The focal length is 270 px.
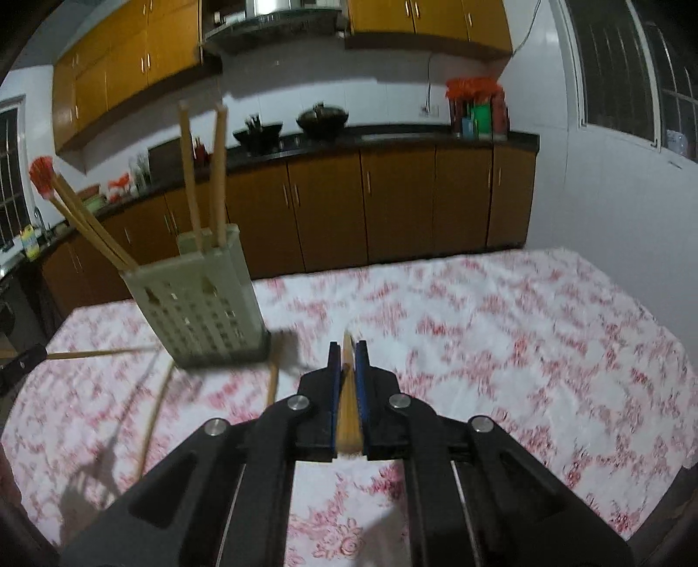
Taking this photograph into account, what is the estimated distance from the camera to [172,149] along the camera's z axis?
5.031ft

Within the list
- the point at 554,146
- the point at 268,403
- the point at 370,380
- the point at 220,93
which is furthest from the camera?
the point at 220,93

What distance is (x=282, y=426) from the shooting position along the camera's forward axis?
0.216 ft

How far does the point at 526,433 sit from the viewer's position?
17.4 cm

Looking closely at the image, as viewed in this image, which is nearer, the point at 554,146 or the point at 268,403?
the point at 268,403

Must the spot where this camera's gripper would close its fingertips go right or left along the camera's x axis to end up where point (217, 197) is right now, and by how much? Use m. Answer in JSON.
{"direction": "left", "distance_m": 0.098}

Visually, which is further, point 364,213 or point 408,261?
point 408,261

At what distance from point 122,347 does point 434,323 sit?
47.9 cm

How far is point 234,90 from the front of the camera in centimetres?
142.2

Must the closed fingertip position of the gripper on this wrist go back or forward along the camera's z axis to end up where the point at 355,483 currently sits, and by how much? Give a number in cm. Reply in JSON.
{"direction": "forward", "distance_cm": 4.0}

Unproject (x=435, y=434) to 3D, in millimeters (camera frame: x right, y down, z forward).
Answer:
(24, 41, 62)

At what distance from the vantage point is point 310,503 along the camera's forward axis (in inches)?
6.15

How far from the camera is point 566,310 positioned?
0.303 meters

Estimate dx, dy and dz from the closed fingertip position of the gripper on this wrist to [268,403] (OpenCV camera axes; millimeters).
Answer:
(-79, 81, 110)

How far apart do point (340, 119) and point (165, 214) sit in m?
1.184

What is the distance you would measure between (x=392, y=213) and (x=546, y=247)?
1.084 m

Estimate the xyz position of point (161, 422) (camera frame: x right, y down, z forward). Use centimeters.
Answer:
(-20.4, 15.2, 21.4)

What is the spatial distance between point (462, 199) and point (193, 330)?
1.569 metres

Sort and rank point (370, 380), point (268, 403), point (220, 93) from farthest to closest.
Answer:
point (220, 93), point (268, 403), point (370, 380)

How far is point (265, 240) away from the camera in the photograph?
1.482 meters

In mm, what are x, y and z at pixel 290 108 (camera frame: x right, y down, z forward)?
(-396, -1239, 1560)

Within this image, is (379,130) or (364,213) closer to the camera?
(364,213)

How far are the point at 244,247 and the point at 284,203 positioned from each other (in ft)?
1.170

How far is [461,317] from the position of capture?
326 mm

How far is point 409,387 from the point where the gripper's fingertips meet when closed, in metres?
0.146

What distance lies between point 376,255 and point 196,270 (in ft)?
4.701

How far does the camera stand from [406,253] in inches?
63.58
